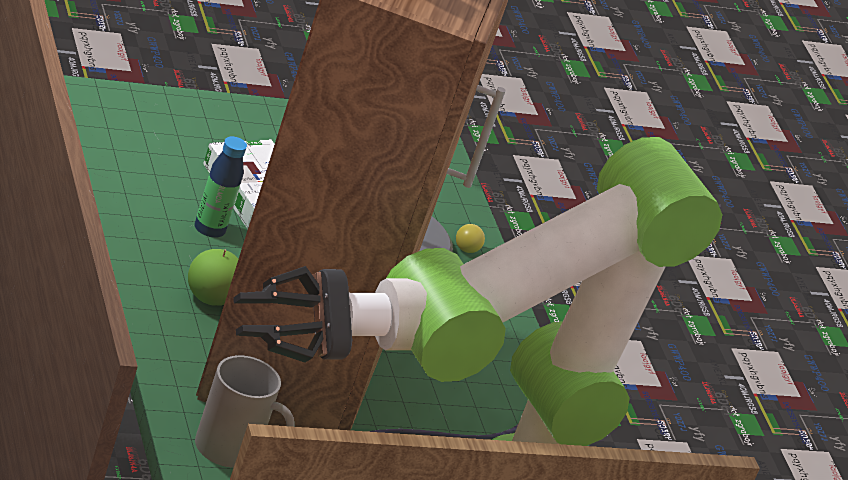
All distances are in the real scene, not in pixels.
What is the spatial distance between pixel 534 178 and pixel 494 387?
6.031ft

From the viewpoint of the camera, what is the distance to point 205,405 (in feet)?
12.07

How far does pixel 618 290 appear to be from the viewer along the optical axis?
11.806 ft

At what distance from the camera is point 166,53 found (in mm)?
5758

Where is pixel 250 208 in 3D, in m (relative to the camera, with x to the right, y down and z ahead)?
(-0.232, -0.042, 4.082)

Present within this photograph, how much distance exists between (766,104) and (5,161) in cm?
260.8

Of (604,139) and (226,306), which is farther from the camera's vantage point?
(604,139)

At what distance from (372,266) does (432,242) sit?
55.3 centimetres

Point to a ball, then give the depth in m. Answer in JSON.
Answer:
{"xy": [470, 238], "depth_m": 4.173}

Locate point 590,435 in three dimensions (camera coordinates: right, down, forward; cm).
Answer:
(20.2, 23.7, 370.5)

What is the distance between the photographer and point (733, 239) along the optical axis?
19.030ft

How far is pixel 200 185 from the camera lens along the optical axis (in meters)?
4.15

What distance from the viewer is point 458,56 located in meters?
3.45

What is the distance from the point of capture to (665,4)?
6.48 m

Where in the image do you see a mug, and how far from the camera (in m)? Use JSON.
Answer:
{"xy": [237, 406], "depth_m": 3.627}

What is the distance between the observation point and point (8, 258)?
12.828ft

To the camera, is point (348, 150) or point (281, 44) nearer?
point (348, 150)

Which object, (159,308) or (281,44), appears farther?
(281,44)

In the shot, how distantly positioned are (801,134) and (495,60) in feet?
2.13
